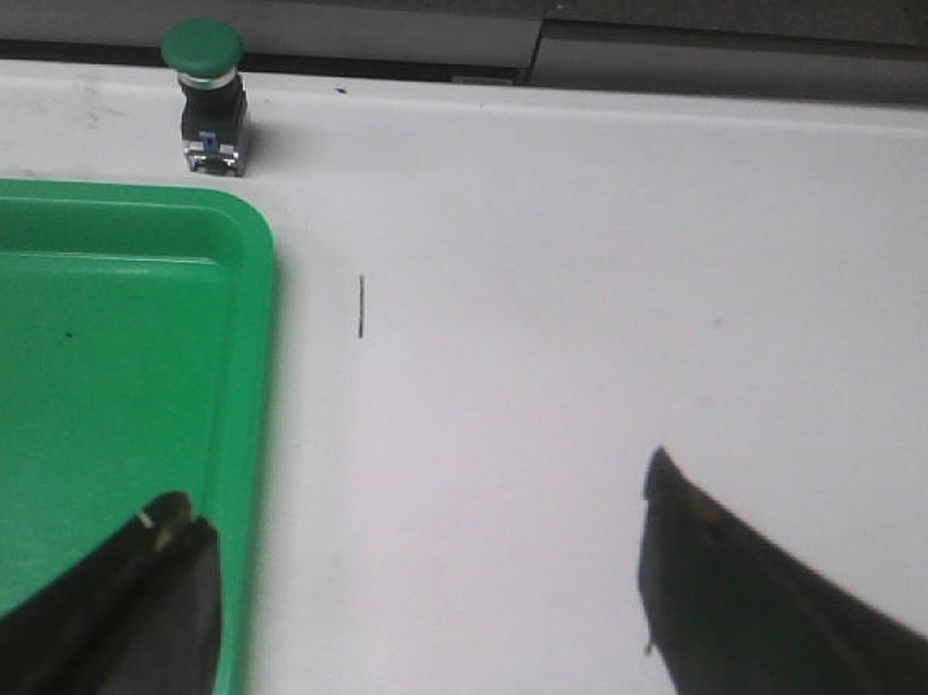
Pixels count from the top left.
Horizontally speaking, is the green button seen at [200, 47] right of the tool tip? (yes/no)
no
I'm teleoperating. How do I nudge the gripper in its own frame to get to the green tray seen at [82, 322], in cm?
15.9 to the left; 5.9 down; 25.4 forward
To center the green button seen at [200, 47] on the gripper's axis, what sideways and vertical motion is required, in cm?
10.5 to the left; 6.2 up
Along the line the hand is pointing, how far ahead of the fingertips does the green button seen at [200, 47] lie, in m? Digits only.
0.304
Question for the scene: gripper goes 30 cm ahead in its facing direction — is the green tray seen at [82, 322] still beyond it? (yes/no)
no
